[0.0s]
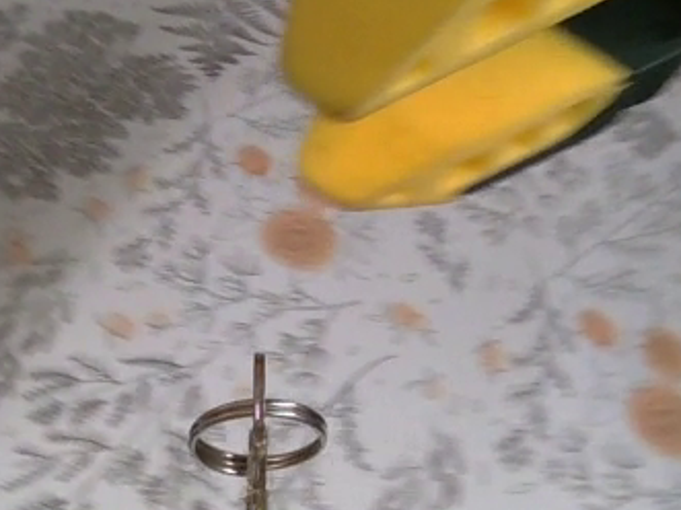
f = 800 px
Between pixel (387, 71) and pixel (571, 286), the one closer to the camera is pixel (387, 71).
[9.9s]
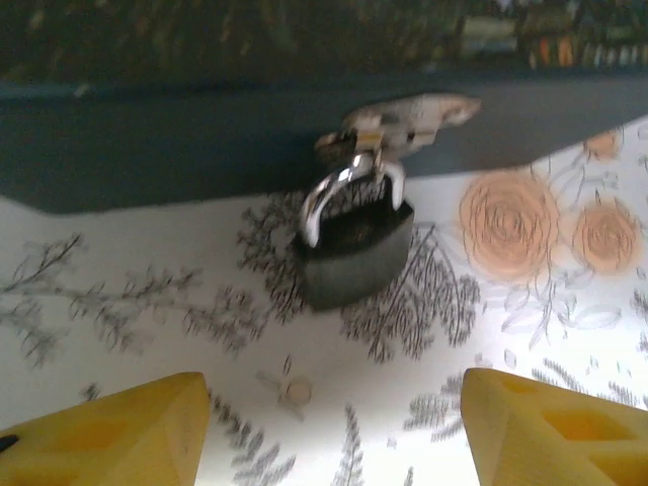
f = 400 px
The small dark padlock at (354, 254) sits 3.7in from the camera.
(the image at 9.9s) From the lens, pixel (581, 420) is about 2.8in away.
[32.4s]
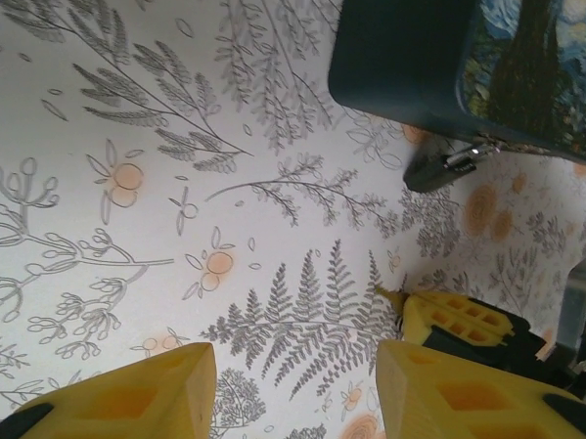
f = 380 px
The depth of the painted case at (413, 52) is 5.6in.
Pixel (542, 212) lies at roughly 13.9in from the camera.
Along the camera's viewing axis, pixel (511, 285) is 14.1in out.
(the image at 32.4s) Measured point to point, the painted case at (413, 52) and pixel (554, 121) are 3.1in apart.
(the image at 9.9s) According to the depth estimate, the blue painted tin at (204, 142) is 2.4in from the camera.
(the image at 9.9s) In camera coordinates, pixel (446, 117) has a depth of 2.6in.
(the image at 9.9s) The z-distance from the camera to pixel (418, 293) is 5.0in.
